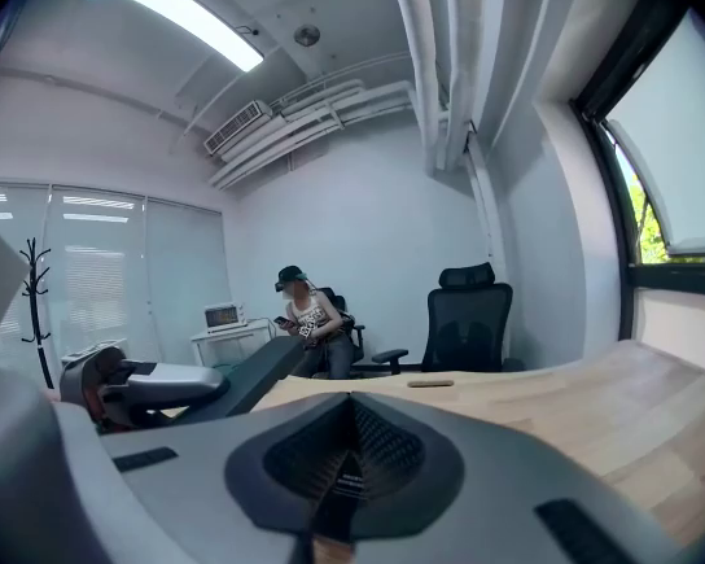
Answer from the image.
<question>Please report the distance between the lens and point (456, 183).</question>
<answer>approximately 1.63 m</answer>
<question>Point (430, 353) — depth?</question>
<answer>approximately 1.05 m</answer>
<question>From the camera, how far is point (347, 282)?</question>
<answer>approximately 2.02 m</answer>
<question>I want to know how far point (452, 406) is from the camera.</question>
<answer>approximately 0.32 m</answer>
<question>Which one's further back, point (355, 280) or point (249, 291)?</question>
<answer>point (249, 291)</answer>
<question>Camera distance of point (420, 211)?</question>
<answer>approximately 1.76 m</answer>
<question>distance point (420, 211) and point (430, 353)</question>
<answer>approximately 1.30 m</answer>
